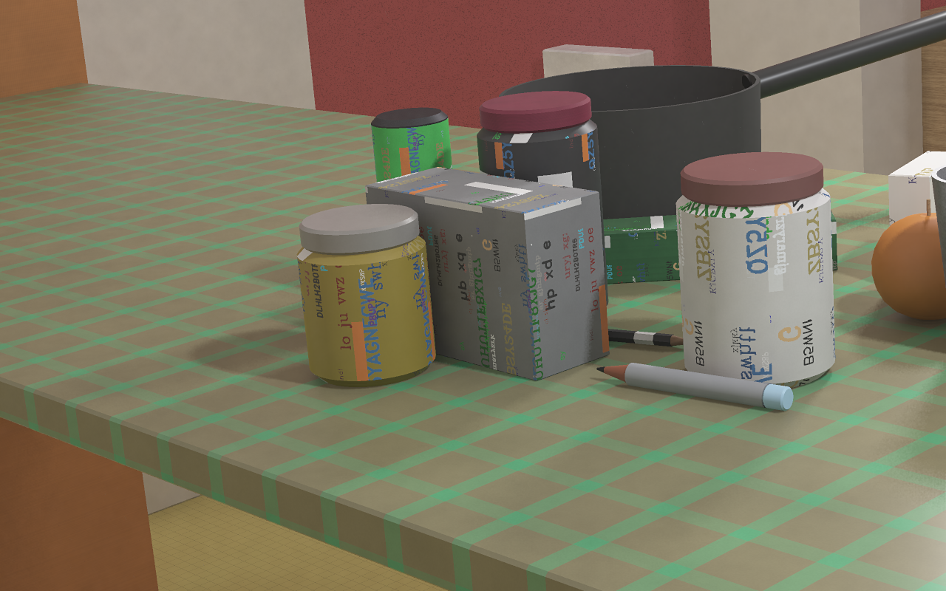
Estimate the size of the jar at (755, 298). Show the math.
Real span ≈ 13.7 cm
Opposite edges: (751, 152), (758, 381)
Span in the image = √((758 − 751)² + (381 − 152)²) = 229 px
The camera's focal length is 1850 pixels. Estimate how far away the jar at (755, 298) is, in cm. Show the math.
Distance = focal length × real span ÷ span in the image = 1850 × 13.7 ÷ 229 = 110.7 cm
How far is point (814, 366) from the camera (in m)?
1.061
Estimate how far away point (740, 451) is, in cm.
97.4
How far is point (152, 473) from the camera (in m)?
1.091
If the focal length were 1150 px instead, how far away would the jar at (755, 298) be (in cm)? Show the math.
Distance = focal length × real span ÷ span in the image = 1150 × 13.7 ÷ 229 = 68.8 cm
